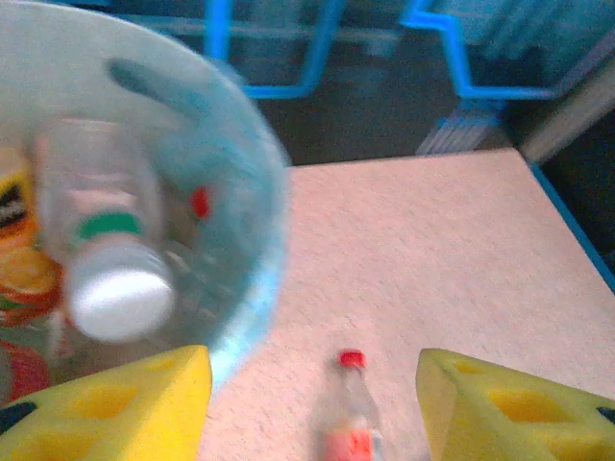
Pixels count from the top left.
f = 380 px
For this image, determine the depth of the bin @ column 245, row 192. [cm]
20.1 centimetres.
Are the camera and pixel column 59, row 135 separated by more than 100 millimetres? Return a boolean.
True
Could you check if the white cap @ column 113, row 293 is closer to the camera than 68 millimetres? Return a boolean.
False
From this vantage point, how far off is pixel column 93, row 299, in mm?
146 millimetres.
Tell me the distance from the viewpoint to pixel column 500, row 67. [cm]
54.3 centimetres.
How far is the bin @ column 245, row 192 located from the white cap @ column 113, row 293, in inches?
3.2 inches.
